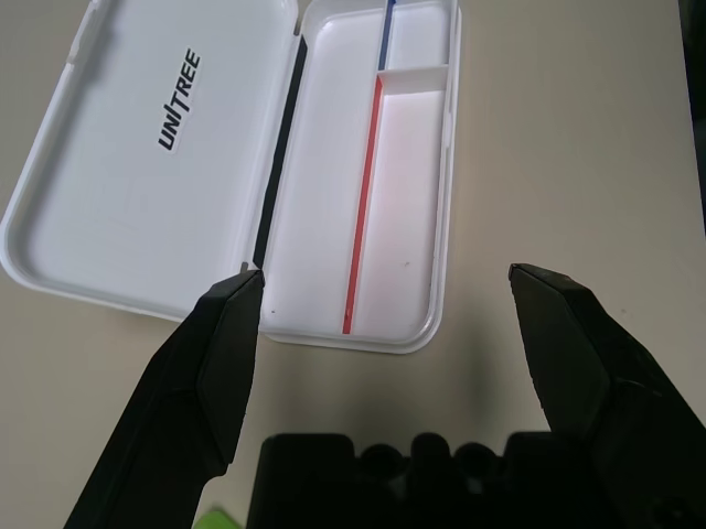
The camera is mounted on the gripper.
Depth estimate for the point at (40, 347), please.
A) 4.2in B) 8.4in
B)
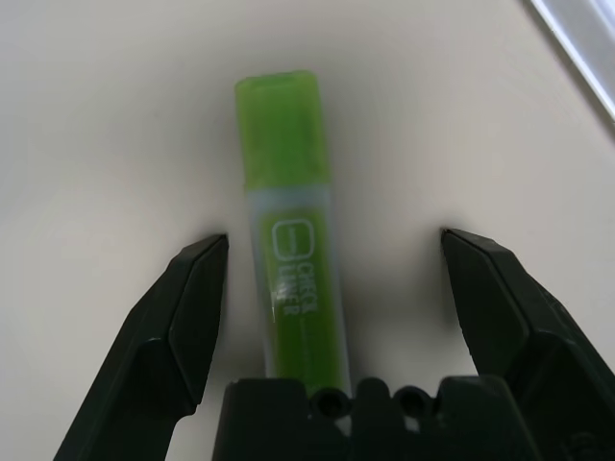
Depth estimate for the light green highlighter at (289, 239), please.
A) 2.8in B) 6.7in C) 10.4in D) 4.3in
D)
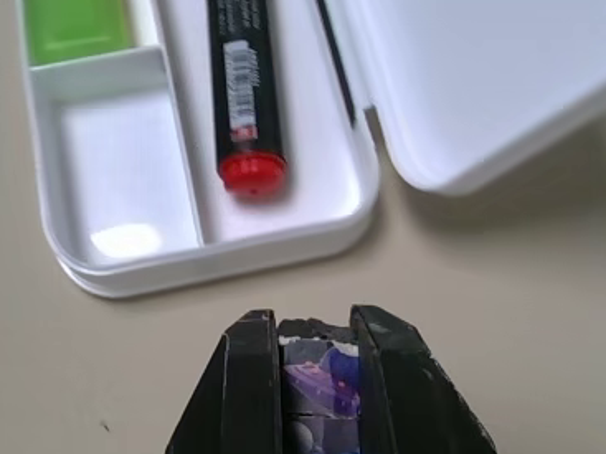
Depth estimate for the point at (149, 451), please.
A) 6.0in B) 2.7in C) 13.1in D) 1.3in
A)
